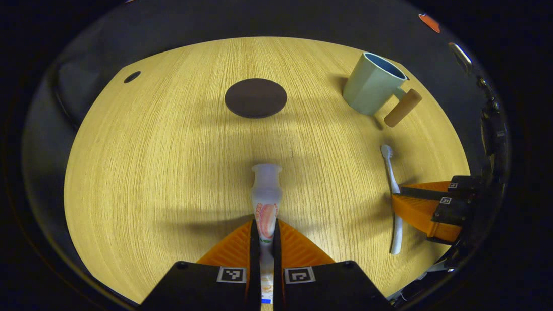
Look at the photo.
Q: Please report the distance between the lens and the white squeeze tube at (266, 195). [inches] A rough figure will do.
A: Roughly 5 in from the viewpoint.
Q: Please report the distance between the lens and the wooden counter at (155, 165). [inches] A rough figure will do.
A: Roughly 6 in from the viewpoint.
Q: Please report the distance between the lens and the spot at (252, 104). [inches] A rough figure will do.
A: Roughly 8 in from the viewpoint.
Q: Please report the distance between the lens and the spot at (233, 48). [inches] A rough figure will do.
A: Roughly 11 in from the viewpoint.
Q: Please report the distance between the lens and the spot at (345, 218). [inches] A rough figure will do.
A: Roughly 6 in from the viewpoint.
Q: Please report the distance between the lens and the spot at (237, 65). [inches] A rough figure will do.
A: Roughly 10 in from the viewpoint.
